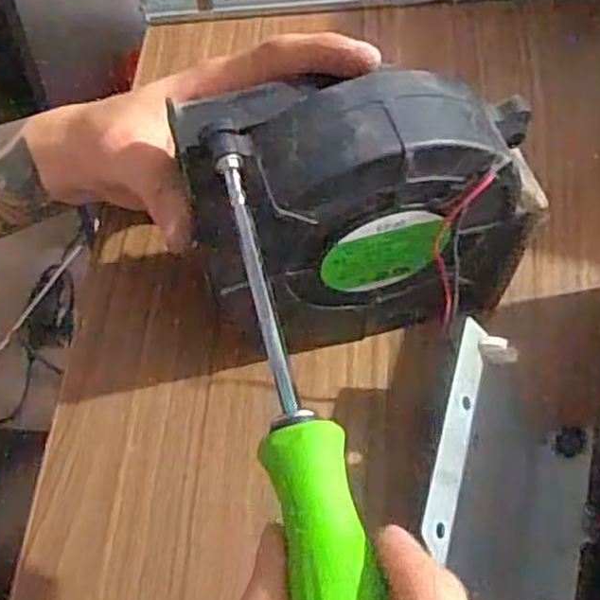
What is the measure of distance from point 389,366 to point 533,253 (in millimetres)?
89

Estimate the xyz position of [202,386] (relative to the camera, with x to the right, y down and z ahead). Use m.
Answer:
(-0.043, 0.038, 0.318)

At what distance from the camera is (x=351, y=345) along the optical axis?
32.9 cm

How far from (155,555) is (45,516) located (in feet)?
0.163

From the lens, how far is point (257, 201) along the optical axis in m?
0.234

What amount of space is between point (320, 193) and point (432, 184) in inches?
1.51

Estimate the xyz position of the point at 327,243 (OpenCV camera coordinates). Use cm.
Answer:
(0.9, -1.9, 25.3)

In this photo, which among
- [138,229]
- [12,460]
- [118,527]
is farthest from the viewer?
[12,460]

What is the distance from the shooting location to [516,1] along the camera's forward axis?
44.8 cm

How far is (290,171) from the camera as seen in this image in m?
0.229

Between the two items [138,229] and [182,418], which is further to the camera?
[138,229]

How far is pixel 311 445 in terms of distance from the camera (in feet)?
0.609

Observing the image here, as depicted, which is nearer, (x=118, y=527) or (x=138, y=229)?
(x=118, y=527)

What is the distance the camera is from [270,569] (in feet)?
0.608

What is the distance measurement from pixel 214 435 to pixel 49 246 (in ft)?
3.295

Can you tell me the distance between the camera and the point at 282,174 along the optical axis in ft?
0.755

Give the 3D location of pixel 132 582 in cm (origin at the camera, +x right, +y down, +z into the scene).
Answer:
(-6.4, 10.8, 27.7)

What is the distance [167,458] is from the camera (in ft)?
0.995

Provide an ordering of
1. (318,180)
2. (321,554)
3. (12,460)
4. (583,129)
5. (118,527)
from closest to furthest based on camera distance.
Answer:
1. (321,554)
2. (318,180)
3. (118,527)
4. (583,129)
5. (12,460)

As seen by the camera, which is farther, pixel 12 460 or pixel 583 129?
pixel 12 460

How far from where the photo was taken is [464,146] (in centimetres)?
23.2

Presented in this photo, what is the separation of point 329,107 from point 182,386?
14.3 centimetres

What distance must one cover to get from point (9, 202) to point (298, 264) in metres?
0.171
